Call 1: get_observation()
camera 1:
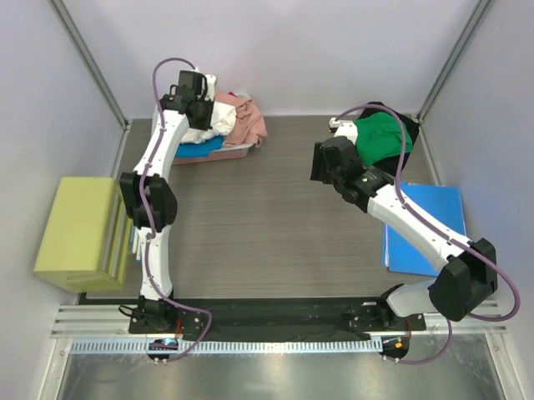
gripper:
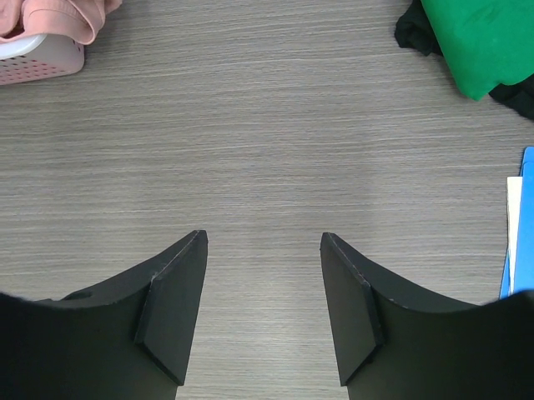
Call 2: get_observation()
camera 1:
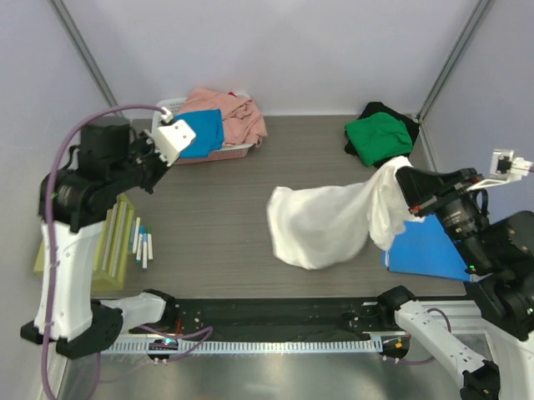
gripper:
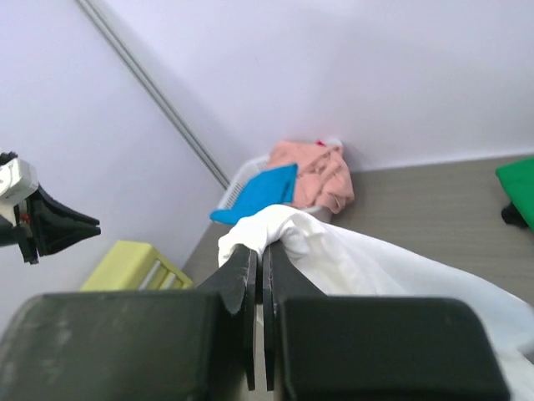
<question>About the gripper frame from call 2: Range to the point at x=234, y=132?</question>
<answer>1.031 m</answer>
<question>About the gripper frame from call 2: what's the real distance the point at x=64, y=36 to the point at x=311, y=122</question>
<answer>0.681 m</answer>
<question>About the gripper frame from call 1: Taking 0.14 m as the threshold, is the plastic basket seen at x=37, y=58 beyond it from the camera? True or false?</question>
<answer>true</answer>
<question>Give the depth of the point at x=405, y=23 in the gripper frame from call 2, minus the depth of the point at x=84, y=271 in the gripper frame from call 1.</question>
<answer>0.248 m</answer>
